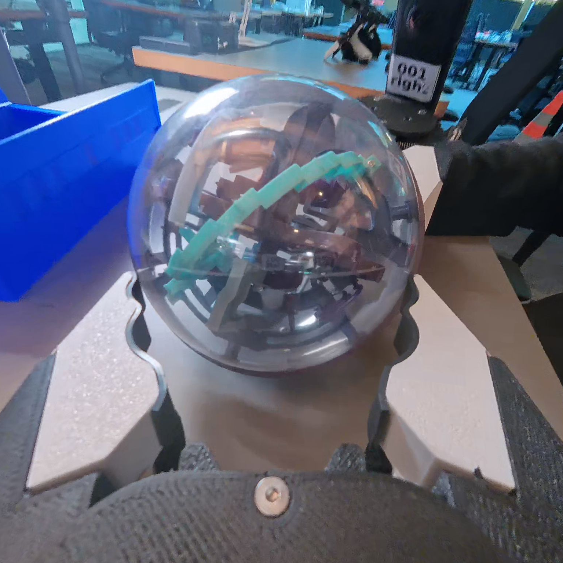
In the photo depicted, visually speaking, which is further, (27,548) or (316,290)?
(316,290)

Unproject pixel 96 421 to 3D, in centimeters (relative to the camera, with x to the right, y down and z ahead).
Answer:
(-4.1, 3.1, 6.3)

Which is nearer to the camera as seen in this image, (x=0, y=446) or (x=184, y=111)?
(x=0, y=446)

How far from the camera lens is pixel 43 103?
2.352 m

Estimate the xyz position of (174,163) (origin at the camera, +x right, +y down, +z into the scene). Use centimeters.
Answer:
(-4.4, -4.7, 12.0)

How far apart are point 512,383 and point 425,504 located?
4.6cm

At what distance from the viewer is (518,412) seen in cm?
6.9

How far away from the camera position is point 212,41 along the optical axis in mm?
815

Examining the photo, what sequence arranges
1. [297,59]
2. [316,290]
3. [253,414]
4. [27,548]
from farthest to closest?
[297,59] → [253,414] → [316,290] → [27,548]

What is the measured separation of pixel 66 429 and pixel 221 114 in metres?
0.119

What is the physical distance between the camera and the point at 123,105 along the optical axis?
0.299 m

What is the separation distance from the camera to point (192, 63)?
71.0 centimetres

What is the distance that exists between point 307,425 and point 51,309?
202 millimetres

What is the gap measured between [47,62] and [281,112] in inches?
102.68

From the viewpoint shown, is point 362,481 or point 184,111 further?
point 184,111

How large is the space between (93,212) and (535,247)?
97.3cm

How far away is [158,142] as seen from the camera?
0.123 meters

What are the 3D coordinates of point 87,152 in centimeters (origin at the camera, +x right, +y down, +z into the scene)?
(-17.1, -11.3, 26.1)

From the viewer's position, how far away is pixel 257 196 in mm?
113

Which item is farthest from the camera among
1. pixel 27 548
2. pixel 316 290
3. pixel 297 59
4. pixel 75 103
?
pixel 297 59

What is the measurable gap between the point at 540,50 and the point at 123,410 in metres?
1.349

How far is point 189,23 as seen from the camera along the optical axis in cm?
77.0

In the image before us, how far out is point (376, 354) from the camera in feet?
0.724
